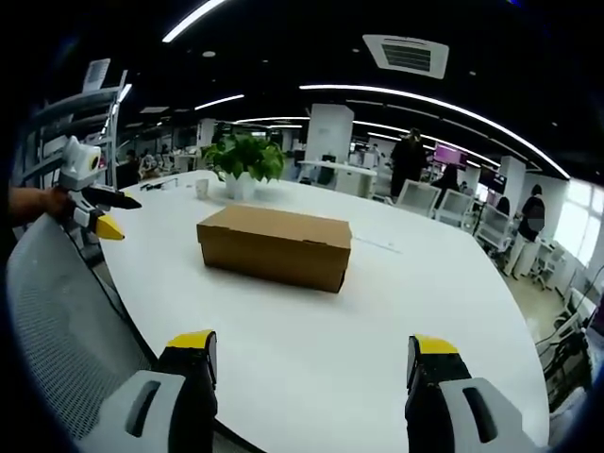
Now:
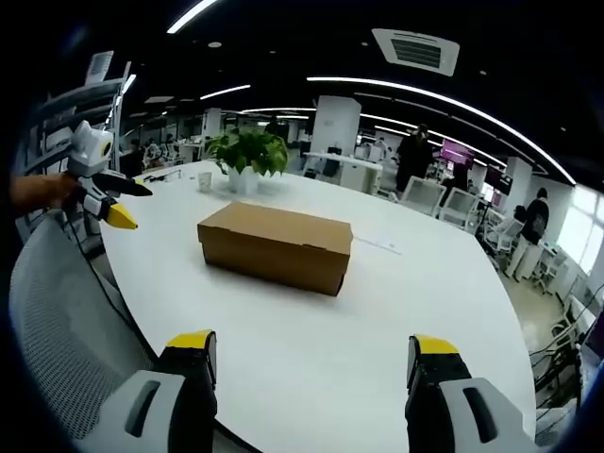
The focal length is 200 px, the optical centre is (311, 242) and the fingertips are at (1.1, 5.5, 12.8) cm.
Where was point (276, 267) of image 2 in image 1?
[276, 265]
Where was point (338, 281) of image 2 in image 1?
[339, 278]
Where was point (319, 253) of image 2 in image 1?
[319, 249]
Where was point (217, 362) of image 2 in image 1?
[217, 362]
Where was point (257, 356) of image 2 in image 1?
[258, 354]
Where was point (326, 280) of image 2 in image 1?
[326, 277]
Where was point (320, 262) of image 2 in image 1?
[320, 259]
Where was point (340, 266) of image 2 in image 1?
[340, 262]
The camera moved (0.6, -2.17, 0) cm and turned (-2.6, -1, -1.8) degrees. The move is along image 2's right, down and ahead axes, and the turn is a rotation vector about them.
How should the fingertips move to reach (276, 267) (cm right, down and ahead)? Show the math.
In image 1: (276, 265)
Lens distortion: too large to triangulate
Estimated depth: about 36.2 cm
Right of the camera = (x - centre x) * depth / focal length = (276 - 311) * 36.2 / 200 = -6.3 cm
Down from the camera = (y - centre y) * depth / focal length = (267 - 242) * 36.2 / 200 = 4.5 cm
From the fingertips = (right, down, depth) - fingertips = (-6.3, 4.5, 36.2) - (1.1, 5.5, 12.8) = (-7.4, -1.0, 23.4) cm
Between the fingers? no
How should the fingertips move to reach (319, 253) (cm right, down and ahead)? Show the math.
In image 1: (319, 249)
Lens distortion: small
With the camera's turn undone = (319, 249) rotated by (2.6, 1, 1.8) degrees = (322, 240)
Disparity in y = 240 - 253 = -13 px
Pixels from centre = 240 - 242 = -2 px
Depth = (focal length * move down - pixels from centre * move ahead) / disparity = (200 * (-2.17) - (-2) * 0) / (-13) = (-434 - 0) / (-13) = -434 / (-13) = 33.4 cm
Right of the camera = (x - centre x) * depth / focal length = (319 - 311) * 33.4 / 200 = 1.3 cm
Down from the camera = (y - centre y) * depth / focal length = (253 - 242) * 33.4 / 200 = 1.8 cm
From the fingertips = (right, down, depth) - fingertips = (1.3, 1.8, 33.4) - (1.1, 5.5, 12.8) = (0.2, -3.7, 20.6) cm
Between the fingers? no
